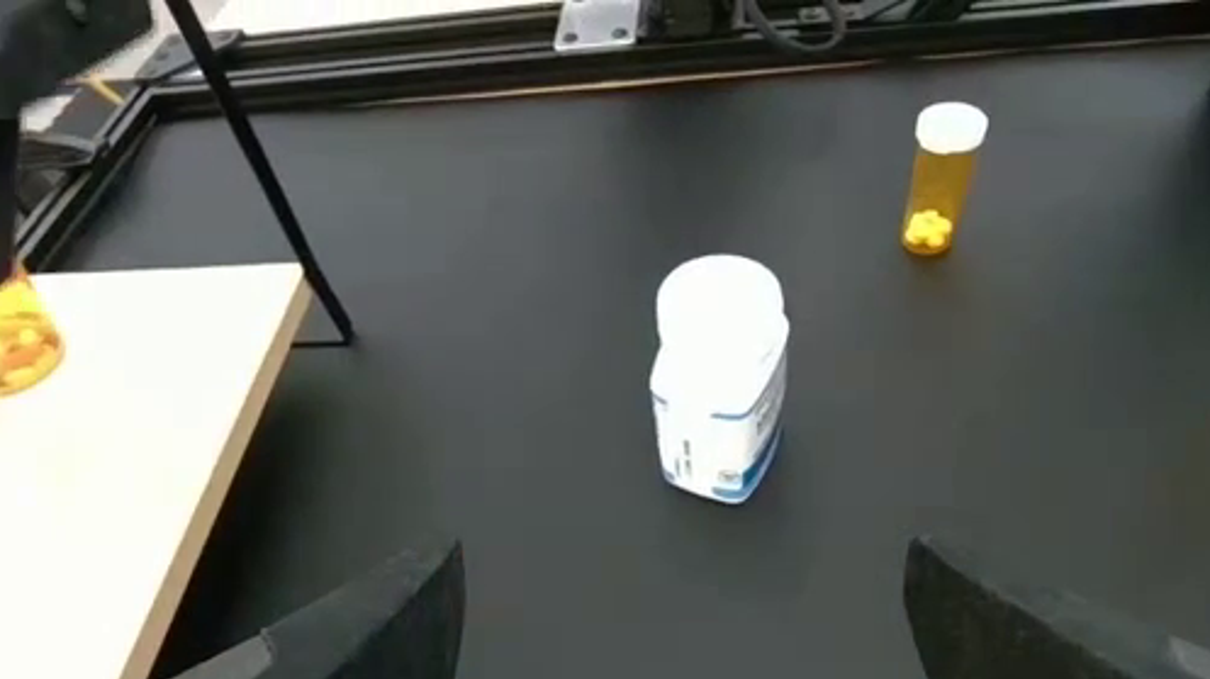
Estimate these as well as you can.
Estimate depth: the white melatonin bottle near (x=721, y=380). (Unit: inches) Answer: 10.0 inches
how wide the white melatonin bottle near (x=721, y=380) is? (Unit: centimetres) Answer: 4.5 centimetres
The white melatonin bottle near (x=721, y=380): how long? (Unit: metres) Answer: 0.090 metres
